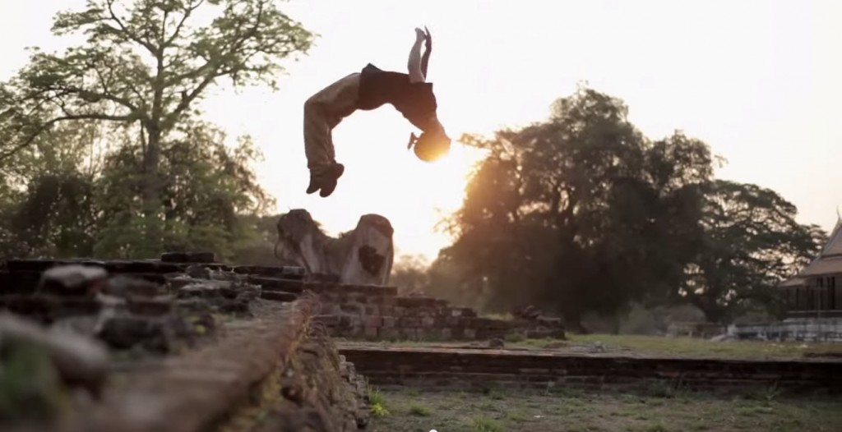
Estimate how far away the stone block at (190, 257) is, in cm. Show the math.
Endpoints: (160, 257), (214, 257)
Physical size: about 34.0 cm
Size in the image = 214 - 160 = 54 px
Focal length: about 990 px
Depth = focal length * physical size / size in the image = 990 * 34.0 / 54 = 623.3 cm
